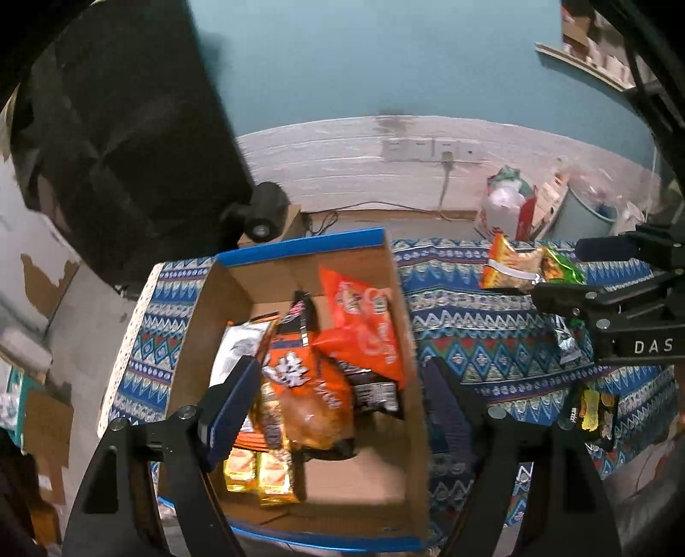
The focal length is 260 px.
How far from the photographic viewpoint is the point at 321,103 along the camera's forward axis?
2.206ft

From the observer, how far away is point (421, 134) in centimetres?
71.5

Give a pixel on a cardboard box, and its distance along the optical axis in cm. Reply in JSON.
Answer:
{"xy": [398, 300], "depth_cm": 24.2}

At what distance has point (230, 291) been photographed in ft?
1.134

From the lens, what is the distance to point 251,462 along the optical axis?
8.92 inches

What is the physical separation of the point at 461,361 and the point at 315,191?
2.816 ft

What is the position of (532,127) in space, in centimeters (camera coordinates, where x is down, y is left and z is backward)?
(-54.1, -64.3, -57.3)

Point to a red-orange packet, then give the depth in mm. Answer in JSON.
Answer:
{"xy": [364, 326], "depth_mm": 235}

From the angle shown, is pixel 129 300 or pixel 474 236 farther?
pixel 129 300

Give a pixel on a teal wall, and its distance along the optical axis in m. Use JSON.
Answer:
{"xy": [385, 64], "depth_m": 0.542}

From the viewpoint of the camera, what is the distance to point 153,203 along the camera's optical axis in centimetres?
50.3

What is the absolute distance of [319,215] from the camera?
105.5 centimetres

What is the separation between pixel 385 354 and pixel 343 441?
86mm

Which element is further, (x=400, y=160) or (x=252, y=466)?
(x=400, y=160)

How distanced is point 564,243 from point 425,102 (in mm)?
577

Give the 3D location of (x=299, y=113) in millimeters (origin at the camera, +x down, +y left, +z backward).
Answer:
(-566, 134, -706)

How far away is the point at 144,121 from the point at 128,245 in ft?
1.091

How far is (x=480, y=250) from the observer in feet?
1.202

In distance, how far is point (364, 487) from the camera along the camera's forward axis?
0.726 ft

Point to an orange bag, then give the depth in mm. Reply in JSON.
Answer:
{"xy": [300, 377], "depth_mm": 226}

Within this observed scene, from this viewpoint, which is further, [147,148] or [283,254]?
[147,148]
